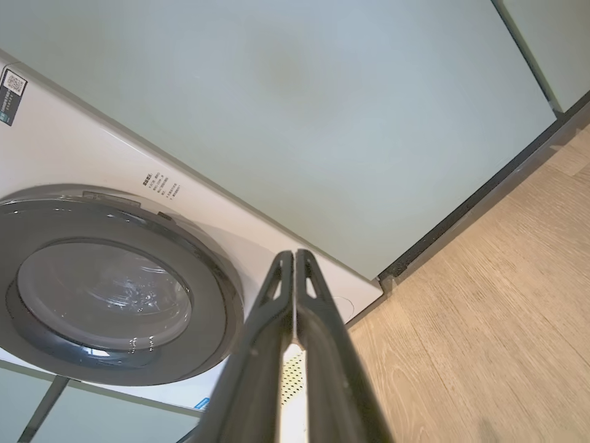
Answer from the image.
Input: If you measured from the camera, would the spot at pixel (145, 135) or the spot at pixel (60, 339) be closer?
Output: spot at pixel (145, 135)
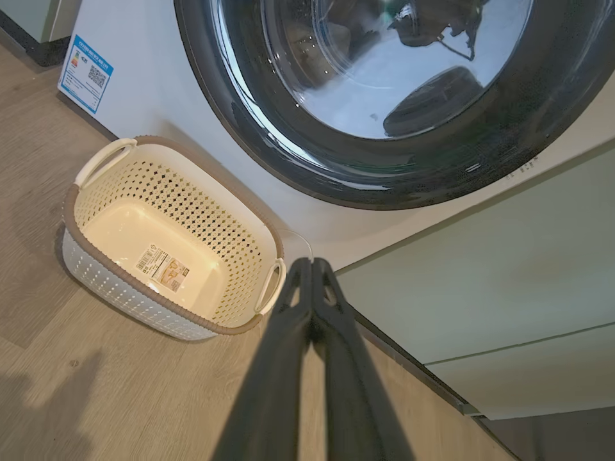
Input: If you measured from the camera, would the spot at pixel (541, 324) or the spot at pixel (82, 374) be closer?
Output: spot at pixel (82, 374)
